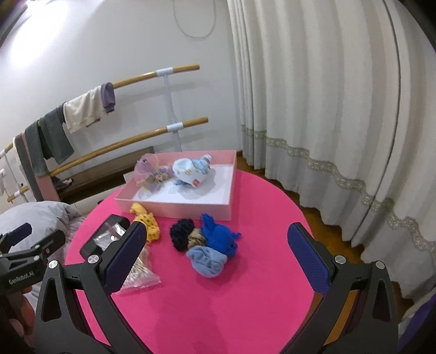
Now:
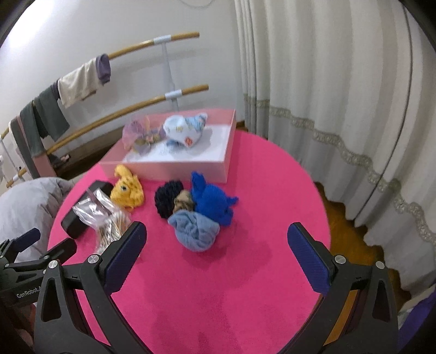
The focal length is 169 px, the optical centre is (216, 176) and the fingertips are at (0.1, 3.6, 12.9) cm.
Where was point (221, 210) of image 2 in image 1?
[228, 245]
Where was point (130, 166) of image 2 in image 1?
[144, 204]
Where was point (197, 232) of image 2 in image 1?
[210, 263]
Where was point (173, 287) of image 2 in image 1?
[190, 305]
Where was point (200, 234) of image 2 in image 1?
[212, 263]
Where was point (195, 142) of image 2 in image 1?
[201, 182]
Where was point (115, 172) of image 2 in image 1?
[131, 209]
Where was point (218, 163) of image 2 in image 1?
[224, 205]
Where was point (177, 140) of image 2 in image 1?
[185, 181]
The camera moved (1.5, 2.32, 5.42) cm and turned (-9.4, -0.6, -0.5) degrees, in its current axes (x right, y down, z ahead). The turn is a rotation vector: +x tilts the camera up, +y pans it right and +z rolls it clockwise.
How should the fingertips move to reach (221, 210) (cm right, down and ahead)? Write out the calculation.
In image 1: (228, 245)
Lens distortion: small
Corrected for the turn = (228, 245) rotated by (9.4, 0.6, 0.5) degrees = (229, 215)
Parallax in x = 229 − 221 = 8 px, too small to triangulate
Estimated depth ≈ 20.9 cm
Right of the camera ≈ 0.7 cm
Down from the camera ≈ 4.4 cm
Offset = (right, down, depth) − fingertips = (0.7, 4.4, 20.9) − (0.1, 3.6, 12.9) = (0.6, 0.8, 8.0) cm
Is that point where the fingertips would close? no
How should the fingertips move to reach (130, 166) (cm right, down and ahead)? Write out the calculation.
In image 1: (144, 204)
Lens distortion: too large to triangulate
Estimated depth ≈ 29.4 cm
Right of the camera ≈ -16.5 cm
Down from the camera ≈ -1.8 cm
Offset = (right, down, depth) − fingertips = (-16.5, -1.8, 29.4) − (0.1, 3.6, 12.9) = (-16.6, -5.4, 16.5) cm
Is that point where the fingertips would close? no
